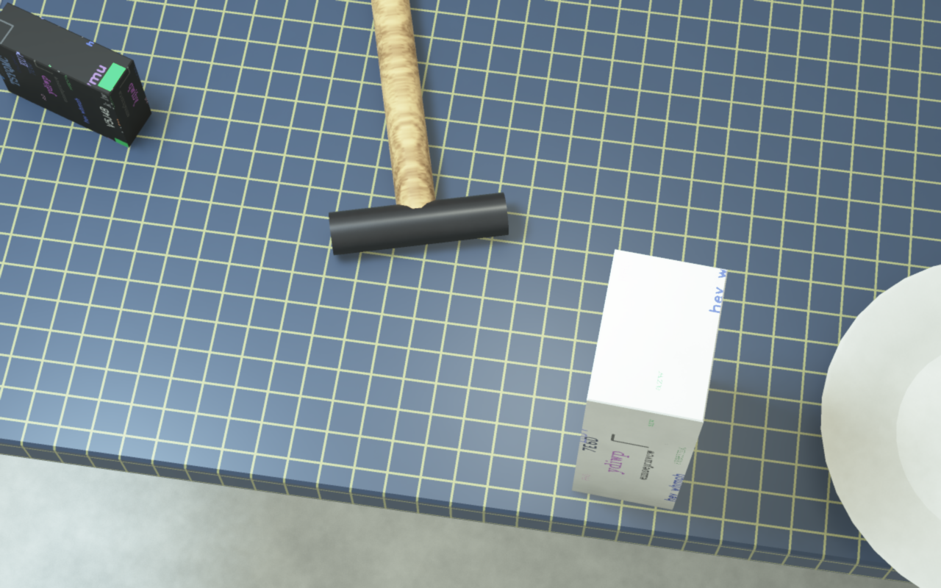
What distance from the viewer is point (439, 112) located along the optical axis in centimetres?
116.2

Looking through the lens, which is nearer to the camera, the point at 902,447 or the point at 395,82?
the point at 902,447

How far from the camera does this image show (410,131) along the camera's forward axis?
112.8 centimetres

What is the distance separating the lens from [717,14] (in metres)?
1.191

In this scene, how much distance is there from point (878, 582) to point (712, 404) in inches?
28.75

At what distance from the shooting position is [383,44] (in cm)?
115.6

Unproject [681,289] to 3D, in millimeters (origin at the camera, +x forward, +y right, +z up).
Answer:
(939, 111, 3)

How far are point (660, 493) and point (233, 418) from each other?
0.261 metres

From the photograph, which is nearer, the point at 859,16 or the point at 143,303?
the point at 143,303

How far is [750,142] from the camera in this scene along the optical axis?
45.38 inches

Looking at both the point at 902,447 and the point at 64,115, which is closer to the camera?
the point at 902,447

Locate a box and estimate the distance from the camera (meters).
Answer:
(71, 76), 1.094 meters

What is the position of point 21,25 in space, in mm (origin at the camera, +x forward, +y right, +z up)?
(1109, -279, 167)

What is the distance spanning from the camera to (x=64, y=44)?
1103 millimetres

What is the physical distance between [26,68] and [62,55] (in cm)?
3.1

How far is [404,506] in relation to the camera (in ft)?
3.524

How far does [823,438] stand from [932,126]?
0.240 meters

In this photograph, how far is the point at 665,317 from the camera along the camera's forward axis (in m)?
0.932
